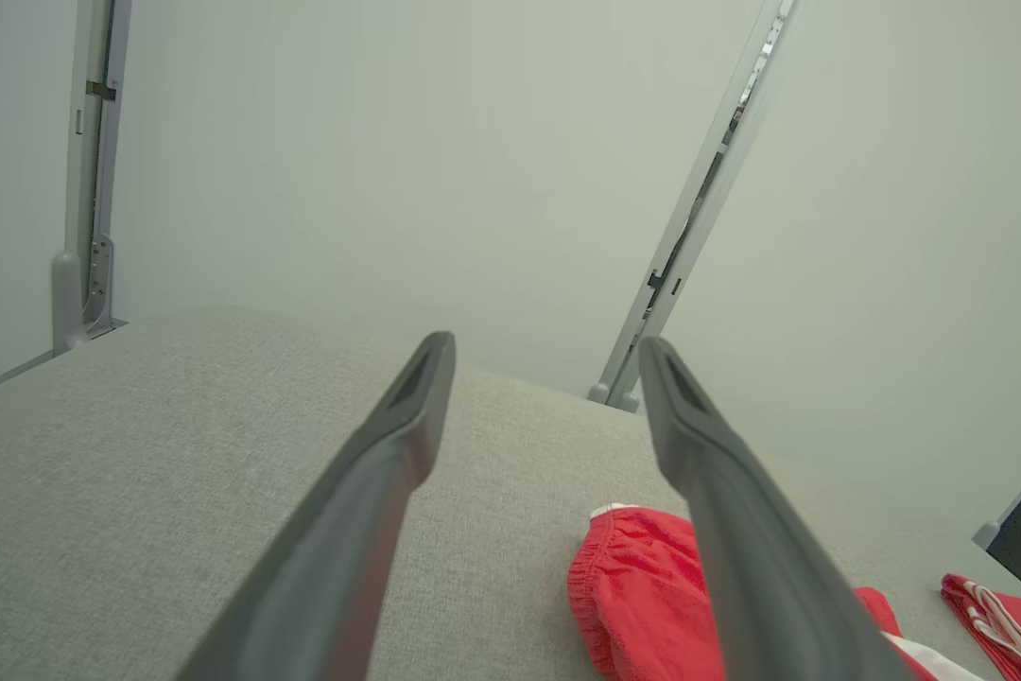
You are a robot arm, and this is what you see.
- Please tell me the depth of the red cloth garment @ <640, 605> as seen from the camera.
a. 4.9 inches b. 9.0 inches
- b
